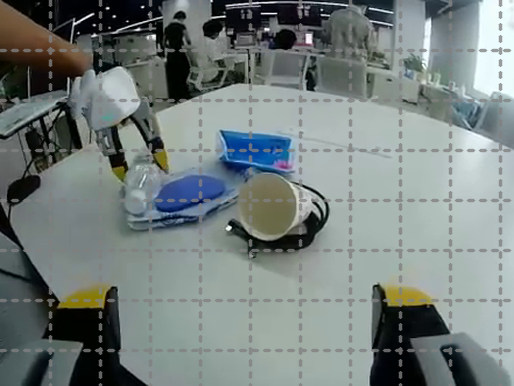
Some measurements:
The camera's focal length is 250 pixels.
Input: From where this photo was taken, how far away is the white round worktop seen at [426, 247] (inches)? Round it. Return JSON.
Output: {"value_in": 11}
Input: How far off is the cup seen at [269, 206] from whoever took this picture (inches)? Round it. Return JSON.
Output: {"value_in": 10}
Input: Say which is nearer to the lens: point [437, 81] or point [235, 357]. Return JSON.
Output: {"value": "point [235, 357]"}
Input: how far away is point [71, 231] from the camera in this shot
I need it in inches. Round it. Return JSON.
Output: {"value_in": 12}
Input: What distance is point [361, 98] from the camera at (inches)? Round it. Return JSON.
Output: {"value_in": 73}
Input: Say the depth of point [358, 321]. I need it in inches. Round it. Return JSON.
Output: {"value_in": 8}
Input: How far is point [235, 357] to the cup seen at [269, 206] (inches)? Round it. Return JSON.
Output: {"value_in": 6}
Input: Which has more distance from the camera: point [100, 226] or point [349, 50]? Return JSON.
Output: {"value": "point [349, 50]"}
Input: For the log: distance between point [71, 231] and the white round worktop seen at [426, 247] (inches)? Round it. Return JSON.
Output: {"value_in": 20}
